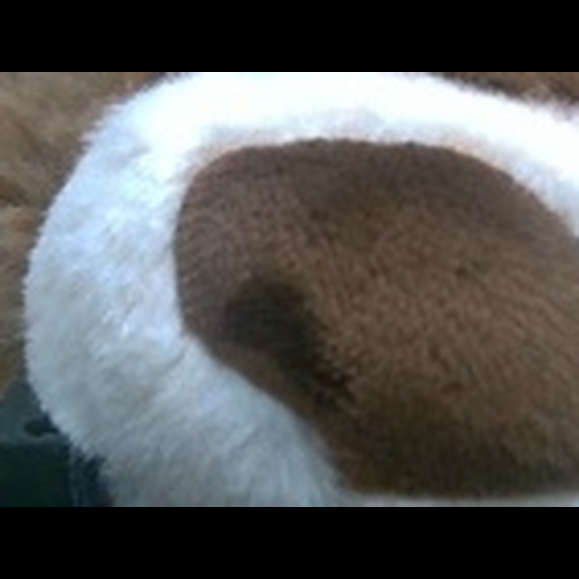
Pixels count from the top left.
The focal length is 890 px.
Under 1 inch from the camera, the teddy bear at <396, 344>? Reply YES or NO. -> NO
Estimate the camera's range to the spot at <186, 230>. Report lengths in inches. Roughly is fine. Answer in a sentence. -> Relative to the camera, the spot at <186, 230> sits at a depth of 3 inches.
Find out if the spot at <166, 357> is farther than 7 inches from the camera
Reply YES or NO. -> NO
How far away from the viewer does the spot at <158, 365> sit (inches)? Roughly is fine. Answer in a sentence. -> The spot at <158, 365> is at a depth of 3 inches.
